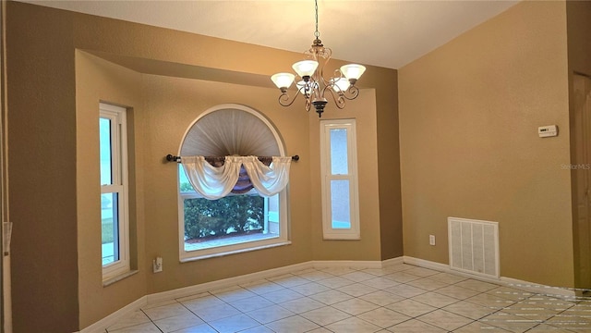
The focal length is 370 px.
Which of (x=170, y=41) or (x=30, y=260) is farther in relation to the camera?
(x=170, y=41)

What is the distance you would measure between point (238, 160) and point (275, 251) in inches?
47.1

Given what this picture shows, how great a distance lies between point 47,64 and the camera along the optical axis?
9.11 feet

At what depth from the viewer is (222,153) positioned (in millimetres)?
4156

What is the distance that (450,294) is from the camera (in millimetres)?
3707

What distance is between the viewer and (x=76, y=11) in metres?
2.88

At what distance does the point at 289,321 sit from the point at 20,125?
8.41 ft

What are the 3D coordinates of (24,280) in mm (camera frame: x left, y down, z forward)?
(1961, 825, 2697)

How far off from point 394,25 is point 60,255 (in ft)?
11.9

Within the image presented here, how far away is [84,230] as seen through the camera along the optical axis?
2943 mm

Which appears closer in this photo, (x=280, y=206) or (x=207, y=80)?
(x=207, y=80)

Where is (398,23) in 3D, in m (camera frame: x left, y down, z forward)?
(-1.04, -1.44, 3.76)

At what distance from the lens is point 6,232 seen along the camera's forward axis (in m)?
2.39

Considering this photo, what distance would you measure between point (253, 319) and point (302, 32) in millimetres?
2709

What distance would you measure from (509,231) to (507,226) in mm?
58

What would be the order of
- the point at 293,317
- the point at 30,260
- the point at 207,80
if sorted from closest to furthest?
the point at 30,260 → the point at 293,317 → the point at 207,80

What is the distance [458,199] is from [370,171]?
1.06 m

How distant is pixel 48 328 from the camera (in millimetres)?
2768

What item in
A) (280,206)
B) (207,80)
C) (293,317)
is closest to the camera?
(293,317)

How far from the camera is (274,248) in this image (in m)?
4.47

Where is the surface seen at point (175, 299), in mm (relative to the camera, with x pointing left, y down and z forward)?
(1200, 1330, 3742)

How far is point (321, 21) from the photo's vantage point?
3549 mm

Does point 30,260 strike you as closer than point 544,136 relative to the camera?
Yes
